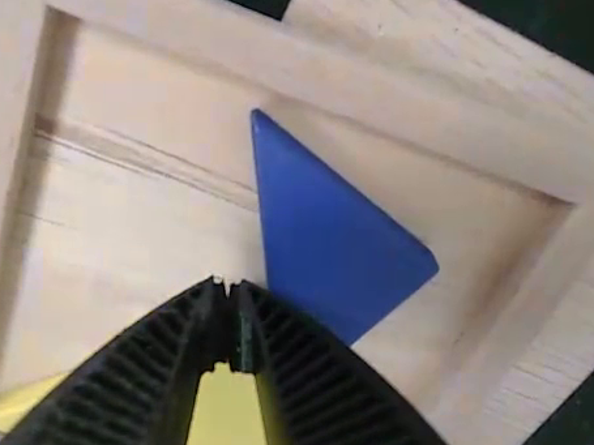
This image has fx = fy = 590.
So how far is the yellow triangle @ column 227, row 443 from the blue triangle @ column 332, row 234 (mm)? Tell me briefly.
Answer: Around 64 millimetres, point to point.
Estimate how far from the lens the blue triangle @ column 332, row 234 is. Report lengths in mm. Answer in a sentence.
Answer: It's 120 millimetres away.
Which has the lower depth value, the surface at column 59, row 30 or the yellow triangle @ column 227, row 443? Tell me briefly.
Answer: The surface at column 59, row 30, it seems.
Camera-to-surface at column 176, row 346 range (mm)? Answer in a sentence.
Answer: It's roughly 106 millimetres from the lens.
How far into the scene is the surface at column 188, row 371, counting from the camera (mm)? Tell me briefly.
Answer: Roughly 106 millimetres from the viewpoint.
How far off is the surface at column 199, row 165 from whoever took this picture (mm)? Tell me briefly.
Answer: Estimated at 117 millimetres.
